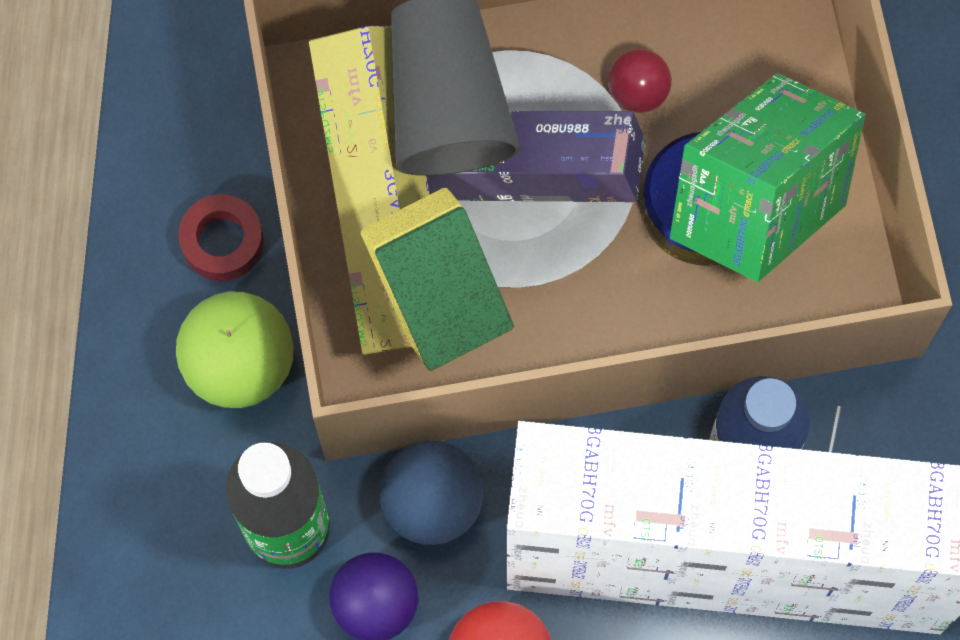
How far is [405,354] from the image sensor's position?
67.94 inches

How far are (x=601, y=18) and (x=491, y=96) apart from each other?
200 mm

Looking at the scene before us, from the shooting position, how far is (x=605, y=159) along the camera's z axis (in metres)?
1.653

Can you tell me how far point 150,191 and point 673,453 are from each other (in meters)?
0.452

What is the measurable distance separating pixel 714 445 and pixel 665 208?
0.256 metres

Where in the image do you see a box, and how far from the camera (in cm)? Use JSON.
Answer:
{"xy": [735, 528], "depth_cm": 149.3}

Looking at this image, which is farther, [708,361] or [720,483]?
[708,361]

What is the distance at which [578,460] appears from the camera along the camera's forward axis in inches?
59.23

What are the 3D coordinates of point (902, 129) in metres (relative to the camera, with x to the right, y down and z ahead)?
(0.266, -0.120, 1.642)

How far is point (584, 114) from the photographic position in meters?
1.671

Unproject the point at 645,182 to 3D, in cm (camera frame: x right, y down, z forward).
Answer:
(10.9, -9.1, 172.4)

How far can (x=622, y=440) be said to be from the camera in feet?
4.945

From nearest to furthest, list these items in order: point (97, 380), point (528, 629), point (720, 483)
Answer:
point (720, 483)
point (528, 629)
point (97, 380)

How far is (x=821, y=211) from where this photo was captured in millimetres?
1662

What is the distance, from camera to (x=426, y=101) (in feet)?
5.284

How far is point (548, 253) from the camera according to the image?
173.3 cm

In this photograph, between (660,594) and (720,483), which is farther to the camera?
(660,594)

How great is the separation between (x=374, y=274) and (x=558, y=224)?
0.151 m

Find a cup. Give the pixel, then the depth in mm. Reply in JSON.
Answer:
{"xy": [447, 90], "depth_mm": 1609}
